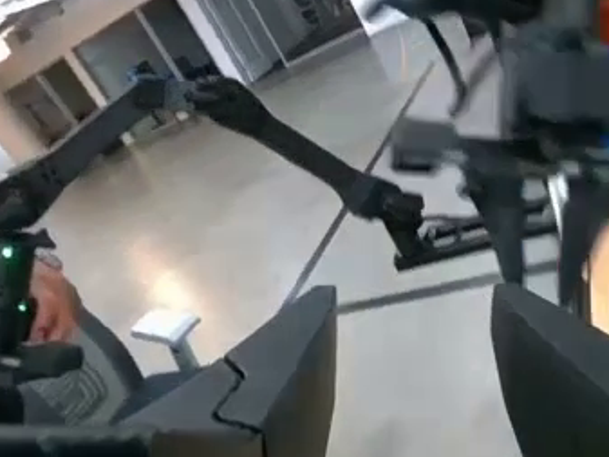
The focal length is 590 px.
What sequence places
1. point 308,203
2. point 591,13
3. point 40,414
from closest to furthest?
1. point 591,13
2. point 40,414
3. point 308,203

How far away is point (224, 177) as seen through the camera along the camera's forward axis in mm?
5220

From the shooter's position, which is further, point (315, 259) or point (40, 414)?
point (315, 259)

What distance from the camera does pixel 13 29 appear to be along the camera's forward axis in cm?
577.2

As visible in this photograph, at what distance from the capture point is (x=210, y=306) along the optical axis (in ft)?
10.653

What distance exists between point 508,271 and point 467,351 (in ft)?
5.613

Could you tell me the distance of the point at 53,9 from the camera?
573.8 cm

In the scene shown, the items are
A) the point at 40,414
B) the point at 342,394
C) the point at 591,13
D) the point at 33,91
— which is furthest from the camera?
the point at 33,91

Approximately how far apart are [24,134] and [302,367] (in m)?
6.524

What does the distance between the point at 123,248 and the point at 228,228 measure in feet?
4.273

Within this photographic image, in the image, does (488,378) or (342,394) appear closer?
(488,378)

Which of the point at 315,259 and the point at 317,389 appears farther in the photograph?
the point at 315,259

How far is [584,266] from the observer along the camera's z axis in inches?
12.27

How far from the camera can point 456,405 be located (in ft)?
5.730

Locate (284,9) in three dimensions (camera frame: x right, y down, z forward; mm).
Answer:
(-189, -2182, 5824)

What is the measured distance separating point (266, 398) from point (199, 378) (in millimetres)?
10

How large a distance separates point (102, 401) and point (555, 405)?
169.2 cm

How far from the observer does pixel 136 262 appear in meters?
4.526

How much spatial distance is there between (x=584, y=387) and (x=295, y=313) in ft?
0.138

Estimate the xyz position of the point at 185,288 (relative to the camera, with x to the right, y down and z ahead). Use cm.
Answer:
(-71.3, 35.9, 365.5)

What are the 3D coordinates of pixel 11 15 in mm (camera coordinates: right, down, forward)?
(-2744, -2015, 5706)

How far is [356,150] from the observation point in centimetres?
395.8

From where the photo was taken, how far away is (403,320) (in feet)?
7.364
